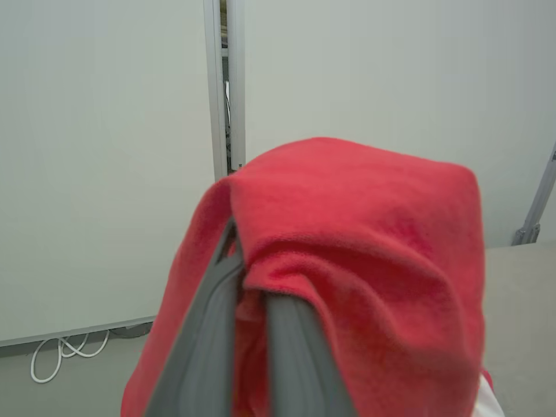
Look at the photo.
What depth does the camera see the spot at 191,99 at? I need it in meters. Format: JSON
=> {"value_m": 0.589}
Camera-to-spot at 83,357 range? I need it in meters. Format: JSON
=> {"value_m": 0.733}
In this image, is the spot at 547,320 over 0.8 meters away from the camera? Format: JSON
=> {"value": false}
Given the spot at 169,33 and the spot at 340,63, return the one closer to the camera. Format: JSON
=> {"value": "spot at 169,33"}
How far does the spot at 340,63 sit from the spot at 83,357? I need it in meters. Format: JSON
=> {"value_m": 1.014}
